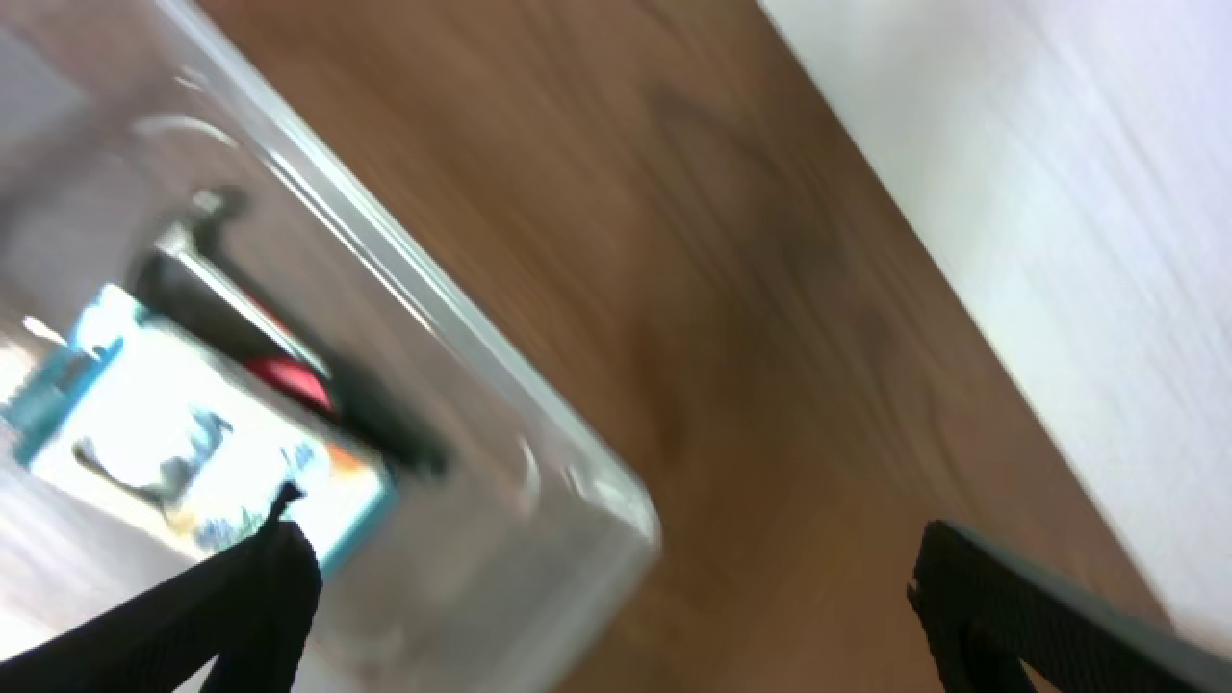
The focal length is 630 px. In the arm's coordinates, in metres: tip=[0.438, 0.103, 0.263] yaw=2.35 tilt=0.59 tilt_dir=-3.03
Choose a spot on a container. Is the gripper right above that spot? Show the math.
Container: at (482, 588)
Where the gripper would land: (423, 418)
Offset right in the image ≈ 0.034 m
Offset up in the image ≈ -0.099 m
Image right, in the arm's axes = (cos(yaw), sin(yaw)) = (cos(2.35), sin(2.35)) = (-0.703, 0.711)
Image up, in the arm's axes = (-sin(yaw), cos(yaw)) = (-0.711, -0.703)
Move = offset right × image right + offset up × image up = 0.034 × (-0.703, 0.711) + (-0.099) × (-0.711, -0.703) = (0.046, 0.094) m
Goal = tip + move = (0.438, 0.103) + (0.046, 0.094) = (0.484, 0.197) m
Length of the move = √(0.046² + 0.094²) = 0.105 m
Lined up (within 0.02 m)? 0.105 ≥ 0.02, so no
